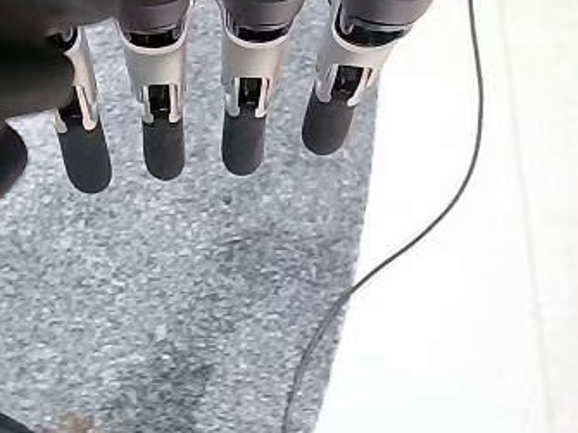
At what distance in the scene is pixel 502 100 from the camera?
76.8 centimetres

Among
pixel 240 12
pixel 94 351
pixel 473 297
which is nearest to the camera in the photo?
pixel 240 12

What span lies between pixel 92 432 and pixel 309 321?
0.247 m

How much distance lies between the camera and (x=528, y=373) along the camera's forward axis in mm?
637

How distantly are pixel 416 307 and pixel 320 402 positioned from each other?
156 millimetres

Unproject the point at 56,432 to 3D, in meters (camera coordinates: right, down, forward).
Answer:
(-0.209, 0.195, 0.451)

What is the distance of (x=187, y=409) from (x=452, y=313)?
316 millimetres

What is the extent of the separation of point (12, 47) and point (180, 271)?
500mm

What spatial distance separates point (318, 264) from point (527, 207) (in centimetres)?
27.6

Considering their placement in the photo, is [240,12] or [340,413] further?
[340,413]

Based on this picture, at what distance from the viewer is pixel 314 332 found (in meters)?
0.579

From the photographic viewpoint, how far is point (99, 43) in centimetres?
60.6

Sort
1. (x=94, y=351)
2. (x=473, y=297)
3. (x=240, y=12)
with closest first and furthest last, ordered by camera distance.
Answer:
(x=240, y=12), (x=94, y=351), (x=473, y=297)

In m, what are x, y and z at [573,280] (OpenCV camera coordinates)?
(0.323, 0.078, 0.701)

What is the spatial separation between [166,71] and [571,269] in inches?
26.66

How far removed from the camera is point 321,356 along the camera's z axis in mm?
573

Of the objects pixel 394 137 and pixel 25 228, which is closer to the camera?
pixel 25 228

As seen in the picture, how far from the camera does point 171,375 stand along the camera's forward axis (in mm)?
510

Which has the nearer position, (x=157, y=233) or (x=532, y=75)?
(x=157, y=233)

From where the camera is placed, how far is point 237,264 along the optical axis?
0.573 meters

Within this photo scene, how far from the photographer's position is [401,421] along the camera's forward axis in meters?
0.576

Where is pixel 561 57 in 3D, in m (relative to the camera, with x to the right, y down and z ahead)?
(0.348, -0.202, 0.829)

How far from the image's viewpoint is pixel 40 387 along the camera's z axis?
1.514 ft
